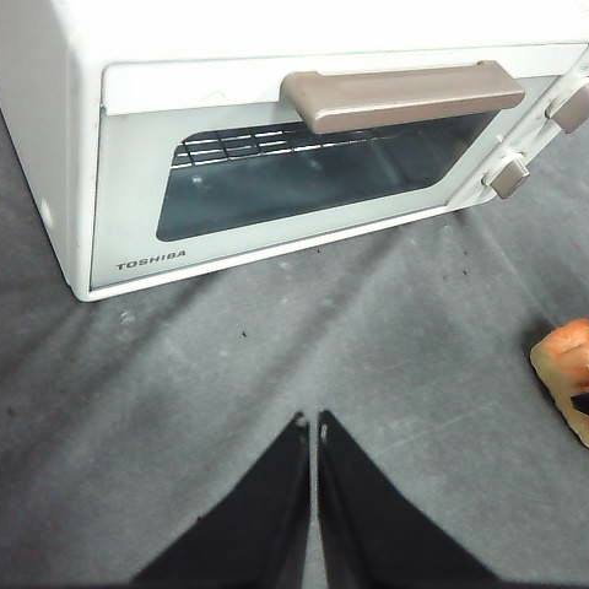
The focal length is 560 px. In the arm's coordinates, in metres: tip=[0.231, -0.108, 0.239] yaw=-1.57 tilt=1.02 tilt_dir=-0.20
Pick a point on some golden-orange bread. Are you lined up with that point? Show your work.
Golden-orange bread: at (571, 358)
Where the gripper would land if it went straight down: (192, 573)
Gap right in the image: about 0.265 m
Gap up in the image: about 0.156 m
Image right, in the arm's axes = (cos(yaw), sin(yaw)) = (cos(-1.57), sin(-1.57)) = (0.001, -1.000)
Image up, in the arm's axes = (-sin(yaw), cos(yaw)) = (1.000, 0.001)
Move = gap right * image right + gap up * image up = 0.265 * (0.001, -1.000) + 0.156 * (1.000, 0.001) = (0.156, -0.265) m
Target = tip + move = (0.231, -0.108) + (0.156, -0.265) = (0.387, -0.373) m
Length of the move = sqrt(0.156^2 + (-0.265)^2) = 0.308 m
Lined up (within 0.02 m)? 0.308 >= 0.02, so no
